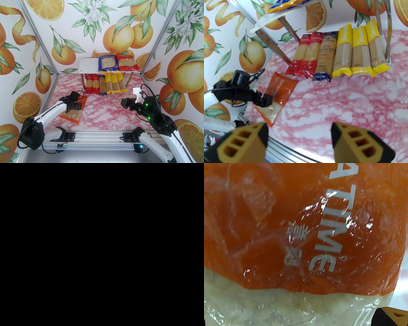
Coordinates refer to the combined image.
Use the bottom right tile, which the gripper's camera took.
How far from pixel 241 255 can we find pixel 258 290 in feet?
0.111

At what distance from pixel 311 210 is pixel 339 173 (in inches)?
0.94

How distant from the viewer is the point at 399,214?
111mm

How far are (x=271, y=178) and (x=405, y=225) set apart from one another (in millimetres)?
90

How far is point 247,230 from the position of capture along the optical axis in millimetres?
101

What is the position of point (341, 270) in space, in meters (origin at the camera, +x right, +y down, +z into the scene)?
(0.022, 0.016, 0.116)

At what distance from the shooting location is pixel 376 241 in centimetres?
11.3

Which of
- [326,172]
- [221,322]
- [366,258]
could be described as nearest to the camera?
[326,172]

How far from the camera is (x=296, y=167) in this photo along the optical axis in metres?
0.090

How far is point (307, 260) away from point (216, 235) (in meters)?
0.054

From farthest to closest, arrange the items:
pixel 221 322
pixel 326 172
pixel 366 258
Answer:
pixel 221 322, pixel 366 258, pixel 326 172

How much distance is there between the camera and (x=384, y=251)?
0.117m

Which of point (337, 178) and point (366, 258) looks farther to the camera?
point (366, 258)

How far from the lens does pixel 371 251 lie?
0.114 m

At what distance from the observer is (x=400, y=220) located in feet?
0.370

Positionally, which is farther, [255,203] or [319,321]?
[319,321]

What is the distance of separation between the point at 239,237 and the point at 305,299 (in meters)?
0.060

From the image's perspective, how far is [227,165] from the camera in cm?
9.2

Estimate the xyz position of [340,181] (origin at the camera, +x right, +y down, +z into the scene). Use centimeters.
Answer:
(1.8, -3.1, 9.4)

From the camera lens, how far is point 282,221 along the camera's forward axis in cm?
9.8

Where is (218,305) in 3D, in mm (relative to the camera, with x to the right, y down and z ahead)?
(-64, 48, 132)

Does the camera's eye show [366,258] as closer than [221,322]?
Yes

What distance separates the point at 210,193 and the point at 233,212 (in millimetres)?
18
